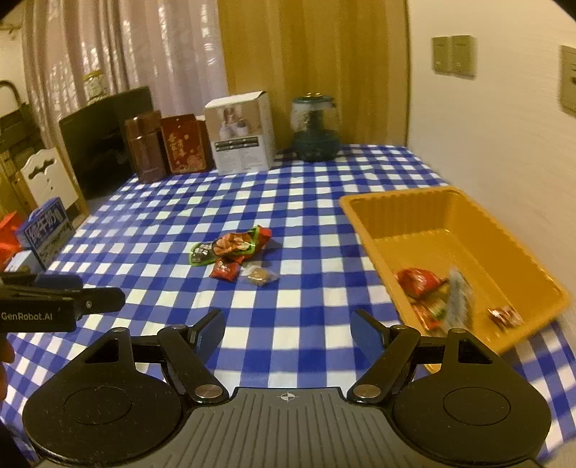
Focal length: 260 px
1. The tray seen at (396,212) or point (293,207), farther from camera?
Point (293,207)
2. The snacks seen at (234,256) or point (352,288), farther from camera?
The snacks seen at (234,256)
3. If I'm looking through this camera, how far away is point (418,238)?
0.374 m
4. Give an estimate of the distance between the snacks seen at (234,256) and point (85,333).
0.246 m
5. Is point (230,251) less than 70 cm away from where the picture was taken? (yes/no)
Yes
